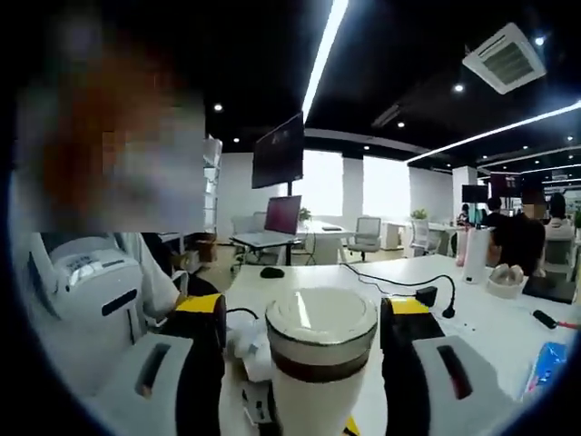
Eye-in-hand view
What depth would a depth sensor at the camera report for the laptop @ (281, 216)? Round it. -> 1.1 m
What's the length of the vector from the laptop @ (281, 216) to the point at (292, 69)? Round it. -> 2.3 m
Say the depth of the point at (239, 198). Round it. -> 4.6 m
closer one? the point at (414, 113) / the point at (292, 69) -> The point at (292, 69)
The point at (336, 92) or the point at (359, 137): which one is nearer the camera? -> The point at (336, 92)
